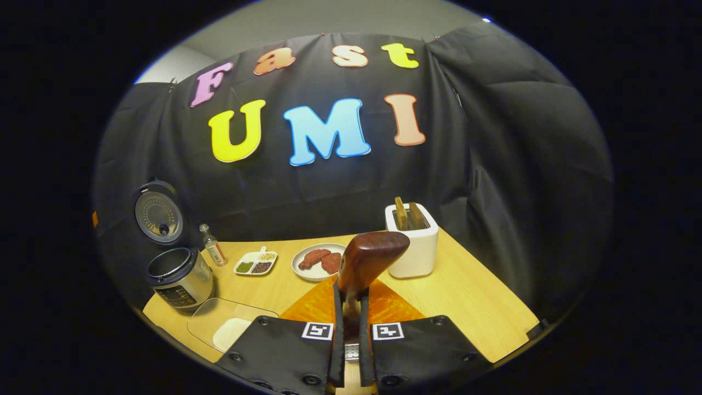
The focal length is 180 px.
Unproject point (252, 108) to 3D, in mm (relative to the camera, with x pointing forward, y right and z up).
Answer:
(644, -484, 507)

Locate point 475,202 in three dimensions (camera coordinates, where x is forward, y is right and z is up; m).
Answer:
(0.719, 0.612, -0.009)

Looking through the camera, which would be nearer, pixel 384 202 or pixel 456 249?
pixel 456 249

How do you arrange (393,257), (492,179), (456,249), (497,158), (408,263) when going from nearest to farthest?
(393,257) → (408,263) → (456,249) → (497,158) → (492,179)

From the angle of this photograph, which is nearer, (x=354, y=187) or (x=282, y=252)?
(x=282, y=252)

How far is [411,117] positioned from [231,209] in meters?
1.062

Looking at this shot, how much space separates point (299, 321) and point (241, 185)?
2.817ft

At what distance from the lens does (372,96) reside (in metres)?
0.725

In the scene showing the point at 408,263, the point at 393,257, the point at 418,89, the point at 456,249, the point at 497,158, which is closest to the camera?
the point at 393,257

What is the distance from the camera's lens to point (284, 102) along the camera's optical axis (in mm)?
678

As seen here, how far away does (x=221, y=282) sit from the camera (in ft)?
1.406

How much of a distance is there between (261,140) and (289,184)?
28.2 centimetres

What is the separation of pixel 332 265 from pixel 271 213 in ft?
1.536

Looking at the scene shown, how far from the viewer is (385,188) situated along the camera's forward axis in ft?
2.750

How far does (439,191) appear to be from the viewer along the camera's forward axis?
87.0cm

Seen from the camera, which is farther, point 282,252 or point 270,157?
point 270,157

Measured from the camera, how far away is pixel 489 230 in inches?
23.88

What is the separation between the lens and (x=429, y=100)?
75.5cm

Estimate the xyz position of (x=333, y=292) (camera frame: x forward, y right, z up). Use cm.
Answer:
(10.5, -1.3, -7.0)

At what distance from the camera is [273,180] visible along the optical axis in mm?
761

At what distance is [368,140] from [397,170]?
21.7 cm

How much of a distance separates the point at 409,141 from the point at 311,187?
541mm

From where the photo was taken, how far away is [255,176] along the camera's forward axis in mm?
742
